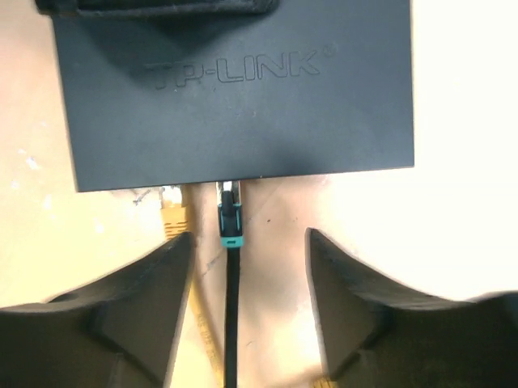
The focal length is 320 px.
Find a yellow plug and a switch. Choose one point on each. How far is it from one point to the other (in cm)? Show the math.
Yellow plug: pixel (171, 213), depth ≈ 16.0 cm
Switch: pixel (244, 90), depth ≈ 14.0 cm
Gap in the image plane ≈ 6.7 cm
Depth gap = 16.0 − 14.0 = 2.0 cm
Distance = √(gap in the image plane² + depth gap²) = √(6.7² + 2.0²) = 7.0 cm
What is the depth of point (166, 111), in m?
0.143
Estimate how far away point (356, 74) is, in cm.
13.8
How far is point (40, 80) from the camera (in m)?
0.168
